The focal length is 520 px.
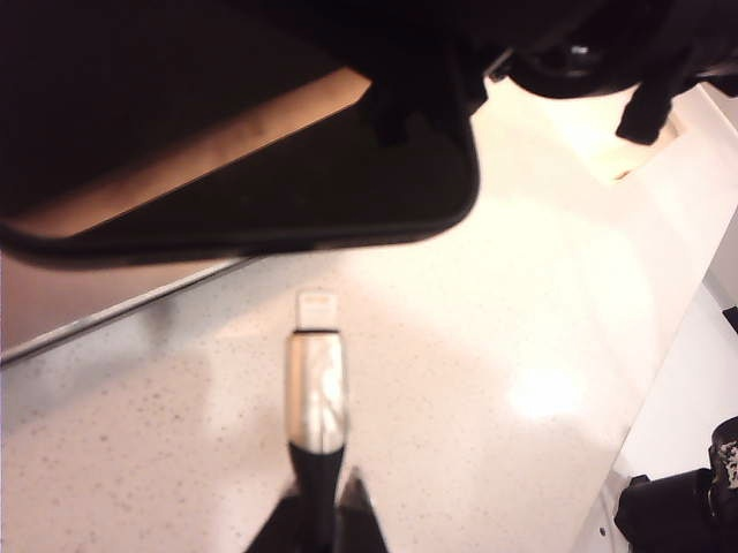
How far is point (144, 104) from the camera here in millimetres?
72

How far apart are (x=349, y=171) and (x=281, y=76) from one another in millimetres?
18

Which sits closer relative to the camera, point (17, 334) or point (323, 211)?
point (323, 211)

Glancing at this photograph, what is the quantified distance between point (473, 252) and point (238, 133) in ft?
0.890

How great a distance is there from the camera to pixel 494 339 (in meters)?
0.306

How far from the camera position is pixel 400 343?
262 millimetres

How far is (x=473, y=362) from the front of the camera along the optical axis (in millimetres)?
287

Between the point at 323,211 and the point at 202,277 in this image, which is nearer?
the point at 323,211

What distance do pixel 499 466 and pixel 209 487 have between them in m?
0.146

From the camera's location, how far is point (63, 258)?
0.063 metres

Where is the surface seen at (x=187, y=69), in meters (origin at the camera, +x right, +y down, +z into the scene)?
(-0.028, -0.030, 0.077)

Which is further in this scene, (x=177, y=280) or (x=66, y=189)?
(x=177, y=280)

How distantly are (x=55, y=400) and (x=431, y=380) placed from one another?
0.161m

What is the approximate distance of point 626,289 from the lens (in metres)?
0.439

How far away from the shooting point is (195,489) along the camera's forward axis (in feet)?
0.581

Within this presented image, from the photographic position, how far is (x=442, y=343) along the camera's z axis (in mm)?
279

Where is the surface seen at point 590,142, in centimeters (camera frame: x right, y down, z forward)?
(22.4, -14.3, 55.6)
